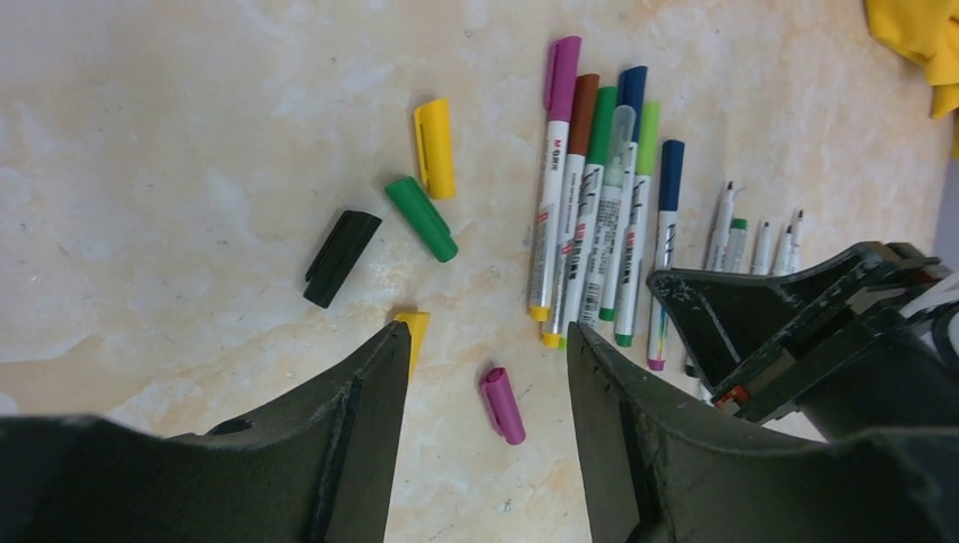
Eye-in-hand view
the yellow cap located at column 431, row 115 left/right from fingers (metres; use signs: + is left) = 0.024
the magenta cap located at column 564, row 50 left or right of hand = right
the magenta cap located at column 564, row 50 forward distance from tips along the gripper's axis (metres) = 0.154
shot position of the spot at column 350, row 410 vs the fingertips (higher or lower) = lower
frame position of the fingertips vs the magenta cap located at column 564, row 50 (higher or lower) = lower
